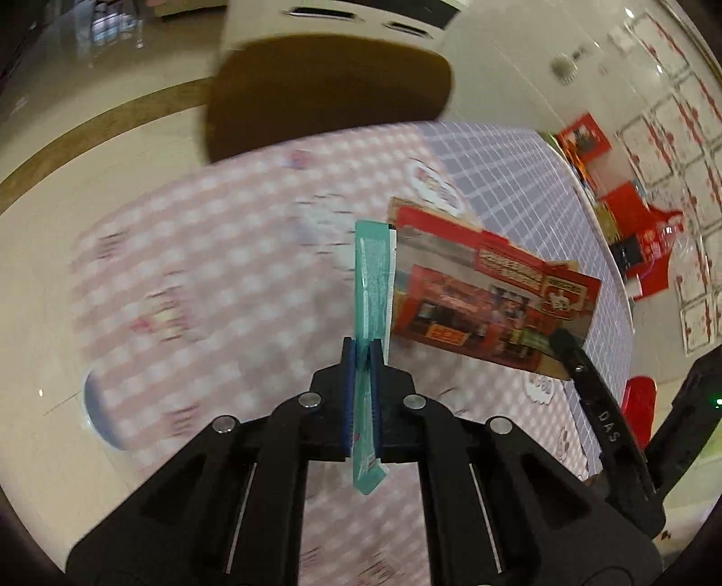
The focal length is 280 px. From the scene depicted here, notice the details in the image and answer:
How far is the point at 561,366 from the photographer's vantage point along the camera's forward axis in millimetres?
161

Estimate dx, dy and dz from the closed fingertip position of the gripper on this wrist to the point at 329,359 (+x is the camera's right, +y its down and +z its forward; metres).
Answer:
(-0.025, 0.026, 0.071)

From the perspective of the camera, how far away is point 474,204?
0.342 m

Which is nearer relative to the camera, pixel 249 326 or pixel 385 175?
pixel 249 326

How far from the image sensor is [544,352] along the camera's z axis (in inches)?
6.84

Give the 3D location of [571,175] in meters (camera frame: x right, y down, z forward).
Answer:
(0.629, -0.310, 0.619)

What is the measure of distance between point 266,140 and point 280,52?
0.101 metres

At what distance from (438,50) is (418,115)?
3.424 feet

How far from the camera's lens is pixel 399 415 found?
0.249 ft

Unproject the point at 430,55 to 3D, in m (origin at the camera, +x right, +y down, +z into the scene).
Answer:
(0.110, -0.364, 0.334)

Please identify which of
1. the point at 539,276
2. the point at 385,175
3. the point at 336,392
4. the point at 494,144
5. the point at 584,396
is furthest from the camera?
the point at 494,144

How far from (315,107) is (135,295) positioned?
272 mm

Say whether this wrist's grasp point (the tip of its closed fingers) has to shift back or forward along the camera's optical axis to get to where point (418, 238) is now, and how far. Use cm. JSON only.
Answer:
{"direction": "forward", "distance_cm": 4.2}

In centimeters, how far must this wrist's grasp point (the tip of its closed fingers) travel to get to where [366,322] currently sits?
1.5

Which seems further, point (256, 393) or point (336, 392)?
point (256, 393)

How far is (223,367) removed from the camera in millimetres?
166

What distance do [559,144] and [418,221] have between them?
0.926m

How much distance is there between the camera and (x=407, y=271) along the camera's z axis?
0.169 metres

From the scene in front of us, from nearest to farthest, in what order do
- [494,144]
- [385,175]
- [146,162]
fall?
[385,175] < [494,144] < [146,162]

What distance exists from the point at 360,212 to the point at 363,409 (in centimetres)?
18.0

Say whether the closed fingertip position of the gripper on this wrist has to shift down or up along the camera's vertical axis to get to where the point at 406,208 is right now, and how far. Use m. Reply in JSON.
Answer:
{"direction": "up", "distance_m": 0.080}

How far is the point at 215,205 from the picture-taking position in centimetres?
19.5

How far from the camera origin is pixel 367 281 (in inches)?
5.64

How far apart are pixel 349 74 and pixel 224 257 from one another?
0.902 feet

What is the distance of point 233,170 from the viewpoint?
0.209 meters

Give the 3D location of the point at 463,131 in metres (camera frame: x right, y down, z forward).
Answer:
(0.171, -0.250, 0.403)

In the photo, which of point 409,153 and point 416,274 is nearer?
point 416,274
